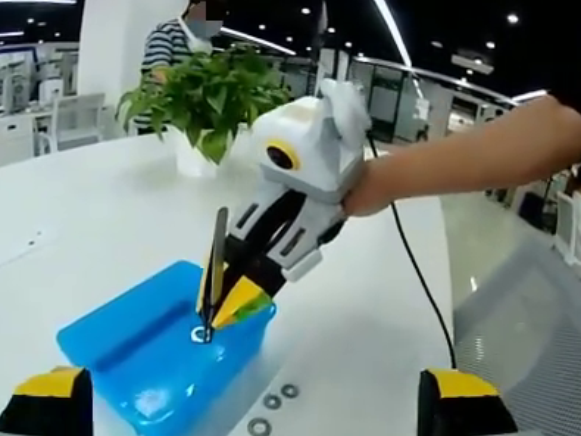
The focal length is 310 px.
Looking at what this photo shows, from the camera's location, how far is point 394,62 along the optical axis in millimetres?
5358

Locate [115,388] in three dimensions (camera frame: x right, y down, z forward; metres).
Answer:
(-0.146, 0.145, 0.205)

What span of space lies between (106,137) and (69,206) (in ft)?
8.152

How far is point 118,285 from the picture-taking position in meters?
0.334

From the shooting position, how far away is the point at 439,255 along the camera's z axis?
1.865 feet

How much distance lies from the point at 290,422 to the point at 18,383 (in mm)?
250

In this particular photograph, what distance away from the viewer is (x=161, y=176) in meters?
0.726

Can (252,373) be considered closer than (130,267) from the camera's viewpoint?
Yes

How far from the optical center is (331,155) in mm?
209

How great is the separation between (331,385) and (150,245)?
32.5 centimetres

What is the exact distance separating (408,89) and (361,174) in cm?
631.4

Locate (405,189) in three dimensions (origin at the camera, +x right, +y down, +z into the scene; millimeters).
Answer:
(106, -27, 272)

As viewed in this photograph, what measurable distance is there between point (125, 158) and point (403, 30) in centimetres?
523.2

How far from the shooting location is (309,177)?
22.1cm

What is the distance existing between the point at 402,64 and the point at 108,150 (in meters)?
5.956

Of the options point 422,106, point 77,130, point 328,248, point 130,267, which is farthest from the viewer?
point 422,106

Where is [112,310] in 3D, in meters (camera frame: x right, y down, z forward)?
(-0.158, 0.082, 0.237)

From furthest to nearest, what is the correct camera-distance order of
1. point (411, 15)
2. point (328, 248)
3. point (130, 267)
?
1. point (411, 15)
2. point (328, 248)
3. point (130, 267)

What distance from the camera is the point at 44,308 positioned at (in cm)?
26.0

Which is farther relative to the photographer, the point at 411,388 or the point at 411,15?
the point at 411,15

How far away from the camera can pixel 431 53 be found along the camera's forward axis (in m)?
4.925

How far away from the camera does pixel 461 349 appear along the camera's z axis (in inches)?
13.73

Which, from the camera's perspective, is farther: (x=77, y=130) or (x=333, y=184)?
(x=77, y=130)
